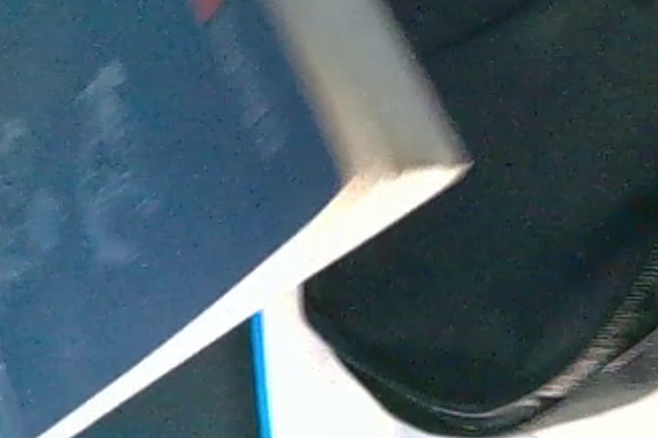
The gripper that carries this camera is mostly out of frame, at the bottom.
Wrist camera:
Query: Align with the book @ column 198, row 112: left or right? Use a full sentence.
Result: To center on the book @ column 198, row 112, the arm must translate left.
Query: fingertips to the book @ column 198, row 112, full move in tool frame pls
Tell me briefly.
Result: Move the gripper 0.9in to the left, 0.9in up and 1.5in forward.
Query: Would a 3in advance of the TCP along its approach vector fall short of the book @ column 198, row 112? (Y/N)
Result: N
